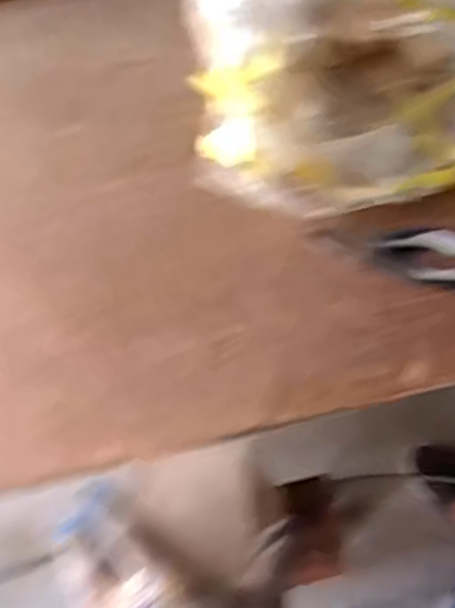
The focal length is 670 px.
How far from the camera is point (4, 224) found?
79.4cm

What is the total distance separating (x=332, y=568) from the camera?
3.609 feet

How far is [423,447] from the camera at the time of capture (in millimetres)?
1266

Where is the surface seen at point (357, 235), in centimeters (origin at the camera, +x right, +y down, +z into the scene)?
(14.0, -7.1, 70.7)

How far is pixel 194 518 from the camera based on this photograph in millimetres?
493

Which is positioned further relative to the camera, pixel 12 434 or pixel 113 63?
pixel 113 63

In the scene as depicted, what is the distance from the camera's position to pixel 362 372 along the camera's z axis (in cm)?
67.7

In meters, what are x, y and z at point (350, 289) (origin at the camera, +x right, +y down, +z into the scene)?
(0.132, -0.014, 0.705)

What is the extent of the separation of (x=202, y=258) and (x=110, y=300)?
105mm

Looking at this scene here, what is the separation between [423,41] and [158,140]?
312 millimetres

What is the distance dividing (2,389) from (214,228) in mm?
268

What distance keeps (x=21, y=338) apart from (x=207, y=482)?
306mm

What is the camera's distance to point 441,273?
2.244 ft

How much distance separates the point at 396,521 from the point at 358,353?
0.696m

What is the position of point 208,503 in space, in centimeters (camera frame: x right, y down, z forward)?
(-1.3, 15.1, 50.4)

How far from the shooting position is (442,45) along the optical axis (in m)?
0.716

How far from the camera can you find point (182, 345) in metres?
0.713

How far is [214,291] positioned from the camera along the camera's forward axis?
2.375 feet

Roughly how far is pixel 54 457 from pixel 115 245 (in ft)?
0.751

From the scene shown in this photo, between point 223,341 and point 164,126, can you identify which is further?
point 164,126

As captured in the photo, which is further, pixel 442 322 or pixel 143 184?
pixel 143 184
